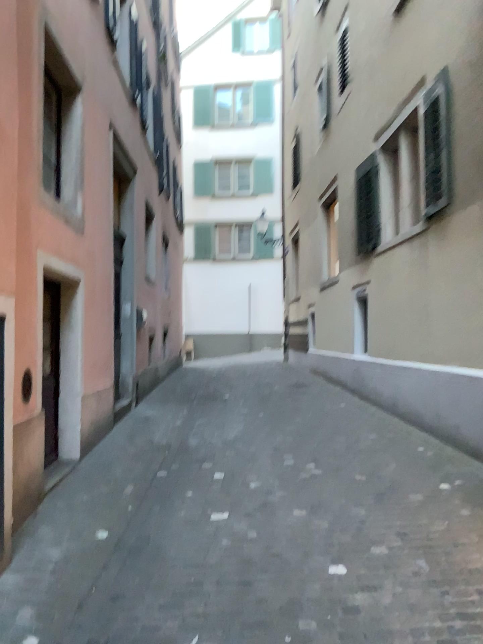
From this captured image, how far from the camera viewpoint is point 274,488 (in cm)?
414

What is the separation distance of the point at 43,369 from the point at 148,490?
1.26 m

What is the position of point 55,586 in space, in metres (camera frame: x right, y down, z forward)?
(-0.93, 1.36, 2.69)

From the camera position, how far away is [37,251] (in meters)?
3.59

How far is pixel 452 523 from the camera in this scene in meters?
3.44

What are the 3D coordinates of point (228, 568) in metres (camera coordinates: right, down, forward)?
(-0.06, 1.36, 2.87)

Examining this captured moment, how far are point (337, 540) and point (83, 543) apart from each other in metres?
1.51

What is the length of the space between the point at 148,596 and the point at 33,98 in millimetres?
2913

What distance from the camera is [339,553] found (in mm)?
3029

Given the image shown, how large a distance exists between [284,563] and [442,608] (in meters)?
0.82

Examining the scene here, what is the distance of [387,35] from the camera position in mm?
2830

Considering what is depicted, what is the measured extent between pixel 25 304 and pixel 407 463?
11.2 ft

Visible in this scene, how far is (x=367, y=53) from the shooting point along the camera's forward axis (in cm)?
300

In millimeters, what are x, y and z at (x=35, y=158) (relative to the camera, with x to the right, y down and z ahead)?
(-1283, -978, 3344)

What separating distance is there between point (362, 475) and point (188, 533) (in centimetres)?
166

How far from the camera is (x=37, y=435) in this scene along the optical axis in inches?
151

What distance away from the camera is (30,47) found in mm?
3275

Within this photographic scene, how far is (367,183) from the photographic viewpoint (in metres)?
3.23
